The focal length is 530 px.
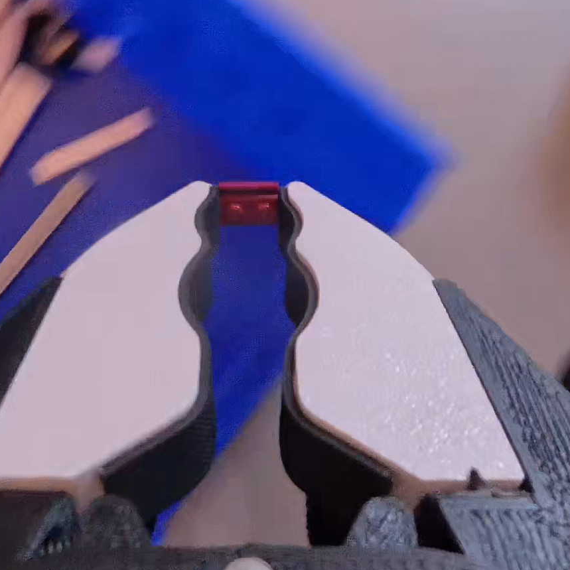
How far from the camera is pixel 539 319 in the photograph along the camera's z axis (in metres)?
0.254

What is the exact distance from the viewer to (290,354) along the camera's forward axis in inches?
3.23

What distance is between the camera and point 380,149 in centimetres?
15.0

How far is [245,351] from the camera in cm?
23.6

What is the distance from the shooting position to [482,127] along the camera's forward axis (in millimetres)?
245

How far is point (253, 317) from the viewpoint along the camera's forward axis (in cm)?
23.8
